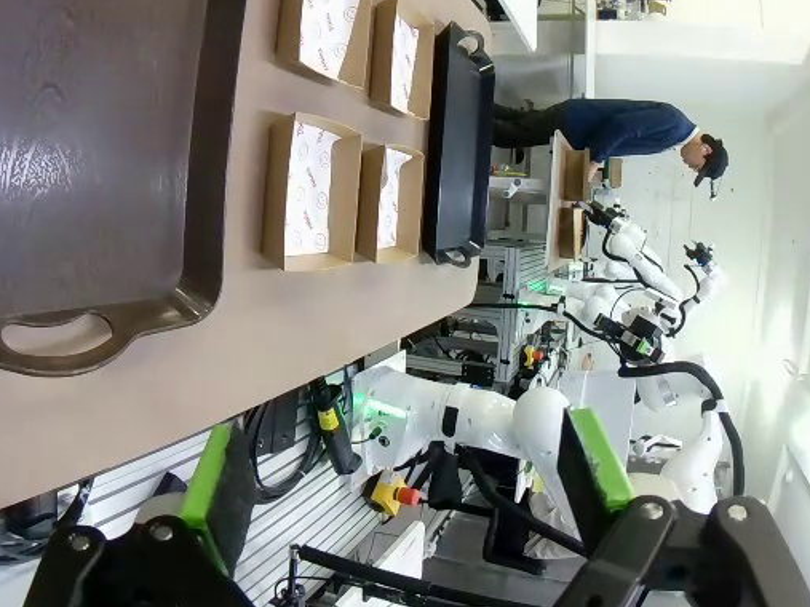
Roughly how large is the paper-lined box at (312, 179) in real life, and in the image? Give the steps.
Actual span ≈ 15.7 cm
Endpoints: (307, 270), (317, 117)
Span in the image = √((317 - 307)² + (270 - 117)²) = 153 px
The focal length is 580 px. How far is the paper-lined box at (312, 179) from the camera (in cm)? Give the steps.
Distance from the camera = focal length · actual span / span in the image = 580 · 15.7 / 153 = 59.5 cm
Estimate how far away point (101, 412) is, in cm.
34.6
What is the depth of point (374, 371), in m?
1.101
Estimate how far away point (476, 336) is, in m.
2.874
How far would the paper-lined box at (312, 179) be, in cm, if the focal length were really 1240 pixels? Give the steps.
Distance from the camera = focal length · actual span / span in the image = 1240 · 15.7 / 153 = 127.2 cm
